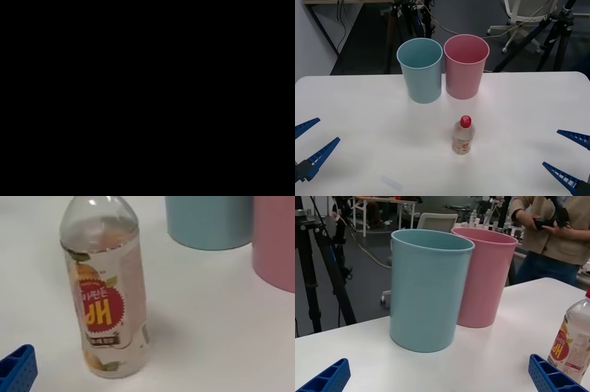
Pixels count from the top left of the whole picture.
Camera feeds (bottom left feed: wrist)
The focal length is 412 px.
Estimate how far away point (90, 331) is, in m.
0.368
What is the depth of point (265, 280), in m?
0.531
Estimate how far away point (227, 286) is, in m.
0.524
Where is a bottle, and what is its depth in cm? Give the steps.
Location: (103, 273)
Opposite edges: (66, 268), (141, 261)
Size in the image = sqrt((141 - 66)^2 + (268 - 261)^2) = 75 px
Physical size: about 6.4 cm
Depth = focal length * physical size / size in the image = 412 * 6.4 / 75 = 35.2 cm
